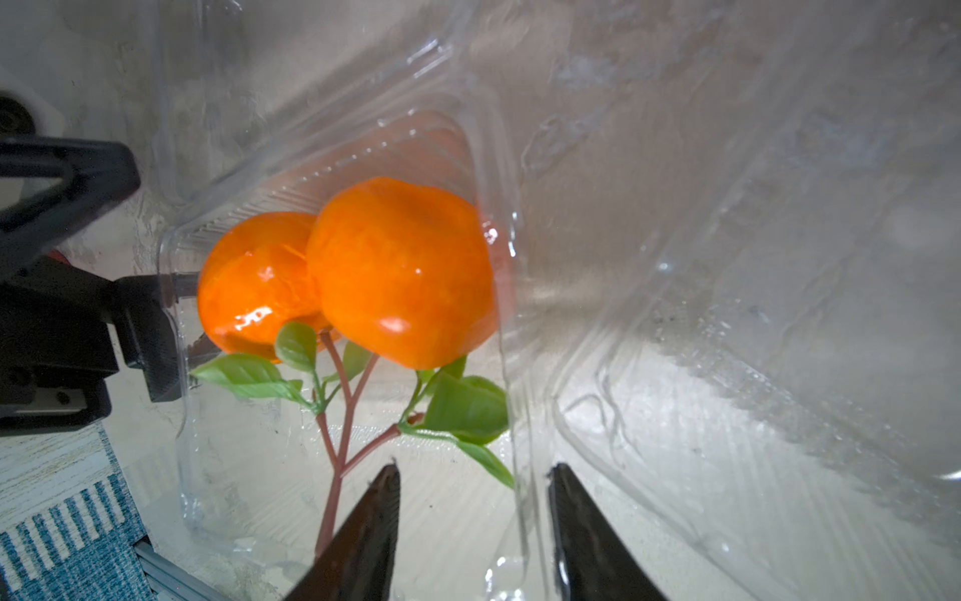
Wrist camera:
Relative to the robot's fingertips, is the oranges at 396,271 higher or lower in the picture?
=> higher
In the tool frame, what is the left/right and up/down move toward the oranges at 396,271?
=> 23 millimetres to the left, 51 millimetres up
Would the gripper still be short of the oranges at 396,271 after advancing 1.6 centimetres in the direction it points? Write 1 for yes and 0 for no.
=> 1
